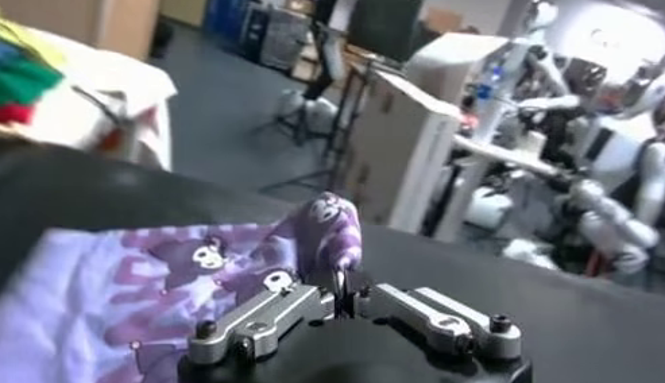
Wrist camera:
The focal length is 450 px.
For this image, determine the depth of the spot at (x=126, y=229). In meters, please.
About 0.45 metres.
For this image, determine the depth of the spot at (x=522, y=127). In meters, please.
About 2.93 metres.
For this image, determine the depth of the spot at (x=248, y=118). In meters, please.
About 3.67 metres.
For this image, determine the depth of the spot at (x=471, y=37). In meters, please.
About 2.66 metres.
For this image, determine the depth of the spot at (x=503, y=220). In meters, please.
About 3.12 metres.
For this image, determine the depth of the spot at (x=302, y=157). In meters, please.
About 3.24 metres.
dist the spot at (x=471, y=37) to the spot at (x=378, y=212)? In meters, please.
About 1.65 metres.
